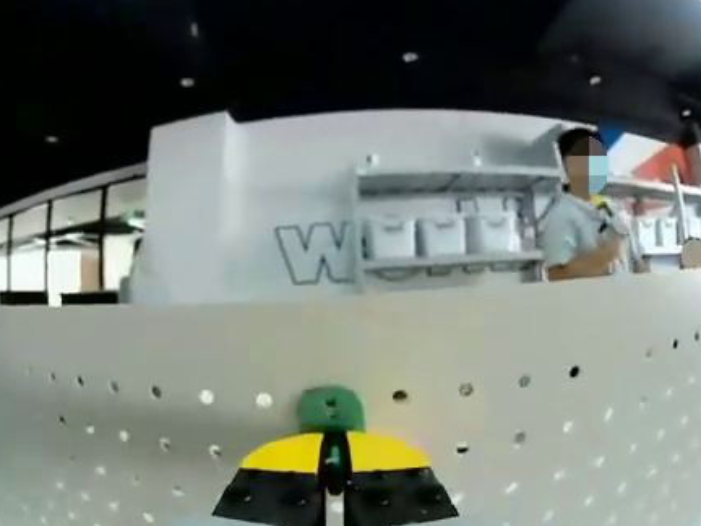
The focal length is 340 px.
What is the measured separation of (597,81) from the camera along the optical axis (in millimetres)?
2043

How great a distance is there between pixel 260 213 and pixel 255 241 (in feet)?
0.742

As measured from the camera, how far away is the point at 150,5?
4.241 feet

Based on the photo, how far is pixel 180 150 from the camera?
2466 mm

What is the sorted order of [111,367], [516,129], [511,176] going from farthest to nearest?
[516,129], [511,176], [111,367]

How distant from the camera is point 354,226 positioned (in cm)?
204.7

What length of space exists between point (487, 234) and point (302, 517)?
7.027ft

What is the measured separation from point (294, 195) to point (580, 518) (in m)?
2.709

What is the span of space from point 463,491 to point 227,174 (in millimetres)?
2726

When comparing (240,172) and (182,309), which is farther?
(240,172)

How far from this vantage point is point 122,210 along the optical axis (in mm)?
3151

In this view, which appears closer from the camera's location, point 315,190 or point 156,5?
point 156,5

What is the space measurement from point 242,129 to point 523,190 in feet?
8.044

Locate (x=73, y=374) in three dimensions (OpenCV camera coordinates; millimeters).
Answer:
(-139, 56, 126)

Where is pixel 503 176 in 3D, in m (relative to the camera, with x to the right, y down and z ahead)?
(1.094, -0.620, 2.229)

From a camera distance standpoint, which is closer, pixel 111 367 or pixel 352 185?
pixel 111 367

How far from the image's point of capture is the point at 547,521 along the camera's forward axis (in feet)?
0.374

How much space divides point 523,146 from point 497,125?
11.57 inches

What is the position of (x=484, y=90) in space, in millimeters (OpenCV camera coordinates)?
(1098, -1404, 2395)

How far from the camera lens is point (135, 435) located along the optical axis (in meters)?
0.123

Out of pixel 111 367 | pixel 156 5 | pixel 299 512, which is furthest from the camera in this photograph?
pixel 156 5

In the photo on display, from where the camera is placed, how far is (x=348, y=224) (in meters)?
2.649

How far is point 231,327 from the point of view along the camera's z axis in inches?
4.91
